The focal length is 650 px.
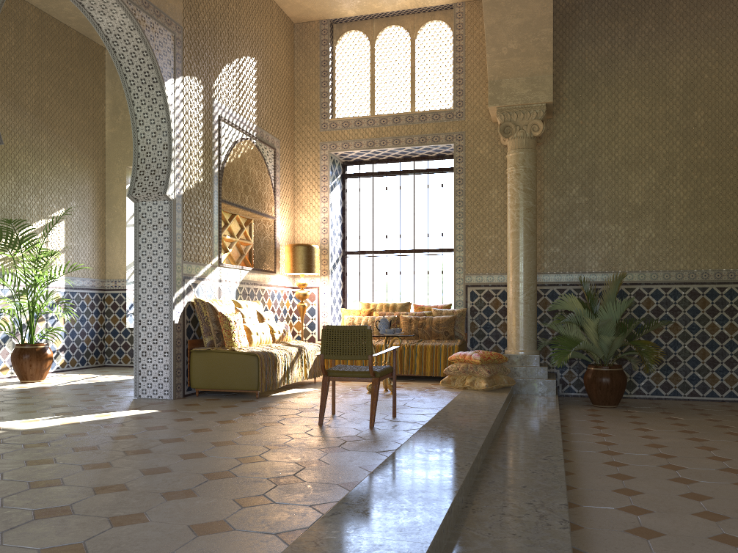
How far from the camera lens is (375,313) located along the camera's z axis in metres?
13.9

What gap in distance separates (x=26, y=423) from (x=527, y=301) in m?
8.78

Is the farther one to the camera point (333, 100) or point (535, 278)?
point (333, 100)

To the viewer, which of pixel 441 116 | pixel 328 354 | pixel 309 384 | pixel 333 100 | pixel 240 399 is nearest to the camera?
pixel 328 354

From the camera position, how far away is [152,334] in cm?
1012

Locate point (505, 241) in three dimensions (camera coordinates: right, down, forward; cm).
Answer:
(285, -72, 1368)

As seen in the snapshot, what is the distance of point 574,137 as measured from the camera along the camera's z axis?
529 inches

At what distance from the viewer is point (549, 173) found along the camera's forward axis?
1351 cm

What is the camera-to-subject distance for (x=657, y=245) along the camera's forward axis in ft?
42.2

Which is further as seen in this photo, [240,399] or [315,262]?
[315,262]

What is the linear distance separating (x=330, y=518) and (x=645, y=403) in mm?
9795

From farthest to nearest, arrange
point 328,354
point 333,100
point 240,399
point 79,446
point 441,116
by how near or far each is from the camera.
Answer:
point 333,100, point 441,116, point 240,399, point 328,354, point 79,446

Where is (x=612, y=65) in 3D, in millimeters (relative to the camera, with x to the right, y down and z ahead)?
(4886, -4227, 13303)

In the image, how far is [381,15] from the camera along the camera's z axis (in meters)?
14.8

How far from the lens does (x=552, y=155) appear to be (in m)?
13.5

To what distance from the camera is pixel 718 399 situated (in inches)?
489

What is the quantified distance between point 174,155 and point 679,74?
9732 mm

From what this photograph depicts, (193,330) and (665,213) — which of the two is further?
(665,213)

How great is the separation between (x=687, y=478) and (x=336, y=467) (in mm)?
3774

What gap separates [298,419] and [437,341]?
5398mm

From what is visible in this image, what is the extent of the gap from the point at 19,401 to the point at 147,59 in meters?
5.52

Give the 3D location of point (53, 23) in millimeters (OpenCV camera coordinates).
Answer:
(-7078, -5680, 14926)

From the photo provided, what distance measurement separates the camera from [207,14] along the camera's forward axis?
11411mm
